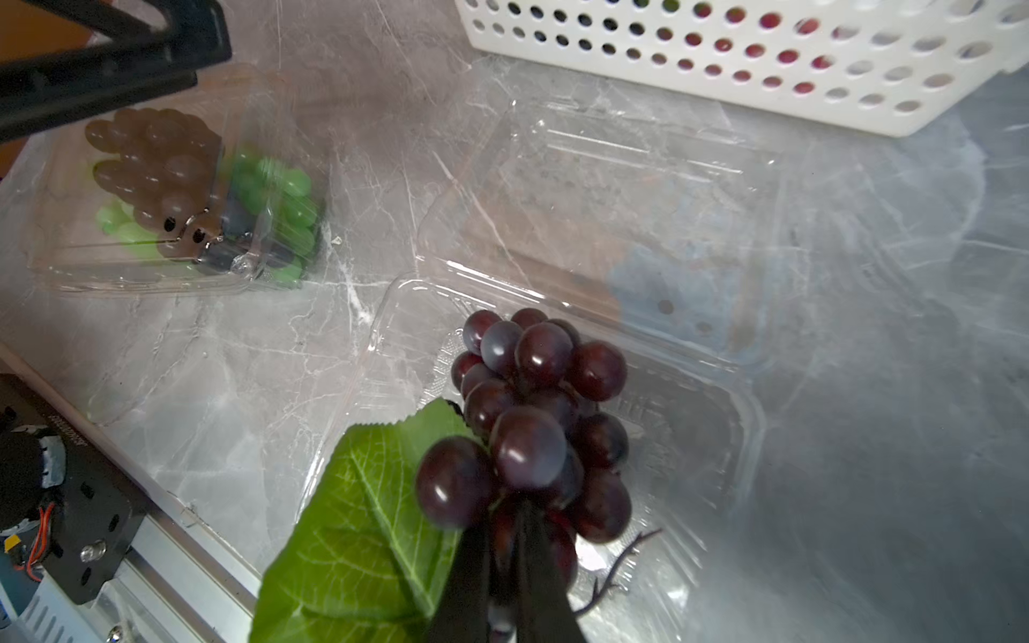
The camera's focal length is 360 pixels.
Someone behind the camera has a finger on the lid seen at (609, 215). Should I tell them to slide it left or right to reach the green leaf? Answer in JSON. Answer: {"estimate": "left"}
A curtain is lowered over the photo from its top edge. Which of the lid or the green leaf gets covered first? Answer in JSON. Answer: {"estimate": "the lid"}
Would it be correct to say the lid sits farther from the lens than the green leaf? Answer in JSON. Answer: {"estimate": "yes"}
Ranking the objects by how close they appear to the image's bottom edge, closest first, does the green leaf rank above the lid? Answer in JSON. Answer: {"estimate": "yes"}
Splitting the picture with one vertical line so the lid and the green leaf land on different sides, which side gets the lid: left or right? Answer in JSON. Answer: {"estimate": "right"}
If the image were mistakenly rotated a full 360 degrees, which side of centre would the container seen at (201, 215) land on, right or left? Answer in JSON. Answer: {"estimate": "left"}
